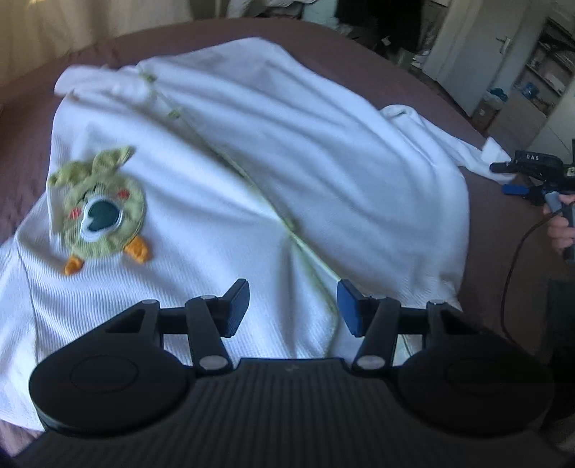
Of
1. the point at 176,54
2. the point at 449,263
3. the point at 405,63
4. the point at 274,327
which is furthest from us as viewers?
the point at 405,63

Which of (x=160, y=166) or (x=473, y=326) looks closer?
(x=473, y=326)

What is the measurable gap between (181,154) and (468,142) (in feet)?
1.70

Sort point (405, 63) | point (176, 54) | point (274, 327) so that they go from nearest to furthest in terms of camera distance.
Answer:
1. point (274, 327)
2. point (176, 54)
3. point (405, 63)

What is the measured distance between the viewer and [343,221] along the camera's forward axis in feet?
0.87

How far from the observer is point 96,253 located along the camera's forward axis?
0.19m

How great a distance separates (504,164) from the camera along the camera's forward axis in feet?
1.25

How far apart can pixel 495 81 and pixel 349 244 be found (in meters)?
2.78

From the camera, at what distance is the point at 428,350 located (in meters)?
0.06

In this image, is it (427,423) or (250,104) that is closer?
(427,423)

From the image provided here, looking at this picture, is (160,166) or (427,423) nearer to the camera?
(427,423)

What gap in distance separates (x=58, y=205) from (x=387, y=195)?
1.193ft

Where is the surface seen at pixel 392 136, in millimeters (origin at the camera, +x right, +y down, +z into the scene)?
(149, -141, 357)

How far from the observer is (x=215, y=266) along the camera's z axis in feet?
0.68

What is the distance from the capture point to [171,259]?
8.21 inches

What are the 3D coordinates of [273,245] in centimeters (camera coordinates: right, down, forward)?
(-1.4, 1.0, 22.7)

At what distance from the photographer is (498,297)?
27.3 cm

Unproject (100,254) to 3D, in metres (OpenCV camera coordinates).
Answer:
(-0.164, 0.018, 0.193)

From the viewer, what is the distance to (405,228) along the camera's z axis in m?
0.28

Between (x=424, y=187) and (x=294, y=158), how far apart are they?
7.02 inches

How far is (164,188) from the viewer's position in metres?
0.23

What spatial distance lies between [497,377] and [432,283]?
0.721 ft

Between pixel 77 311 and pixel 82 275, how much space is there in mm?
32
